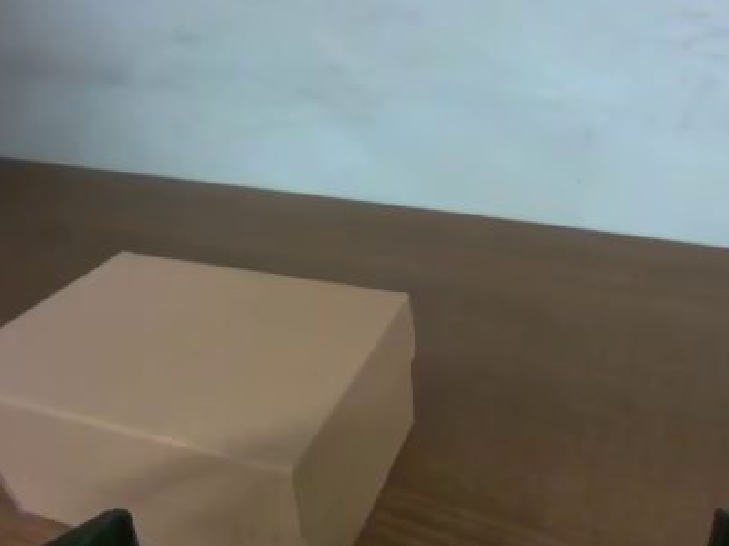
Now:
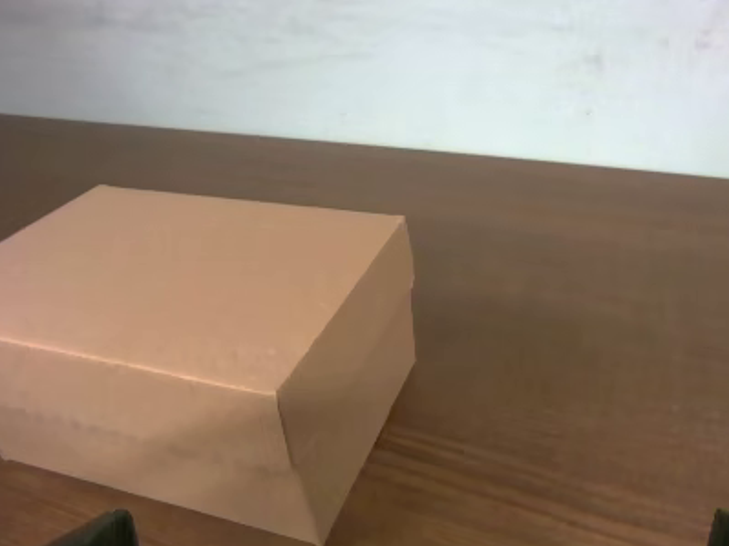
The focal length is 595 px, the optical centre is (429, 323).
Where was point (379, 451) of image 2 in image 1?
[377, 513]
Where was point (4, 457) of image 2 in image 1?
[22, 509]
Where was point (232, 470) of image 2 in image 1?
[245, 534]
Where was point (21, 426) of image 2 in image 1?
[43, 484]
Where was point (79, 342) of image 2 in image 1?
[109, 414]
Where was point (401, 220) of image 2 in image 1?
[405, 298]
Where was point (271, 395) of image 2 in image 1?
[287, 472]
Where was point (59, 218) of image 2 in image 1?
[85, 285]
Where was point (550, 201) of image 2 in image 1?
[542, 264]
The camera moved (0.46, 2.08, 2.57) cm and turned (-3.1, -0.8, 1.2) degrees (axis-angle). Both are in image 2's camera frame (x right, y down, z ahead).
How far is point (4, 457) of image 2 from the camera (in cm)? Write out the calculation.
In image 1: (22, 509)
Lens distortion: small
Without the rotation = (22, 509) rotated by (3.1, 0.8, -1.2) degrees = (44, 481)
Disparity in x = 44 − 4 = 40 px
Pixels from centre = 44 − 429 = -385 px
Depth = (focal length × move right − pixels from centre × move ahead) / disparity = (595 × 0.46 − (-385) × 2.57) / 40 = (273.7 − (-989.45)) / 40 = 1263.15 / 40 = 31.6 cm
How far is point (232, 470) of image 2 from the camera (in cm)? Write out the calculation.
In image 1: (245, 534)
Lens distortion: small
Without the rotation = (245, 534) rotated by (3.1, 0.8, -1.2) degrees = (261, 501)
Disparity in y = 501 − 470 = 31 px
Pixels from centre = 501 − 323 = 178 px
Depth = (focal length × move down − pixels from centre × move ahead) / disparity = (595 × 2.08 − 178 × 2.57) / 31 = (1237.6 − 457.46) / 31 = 780.14 / 31 = 25.2 cm
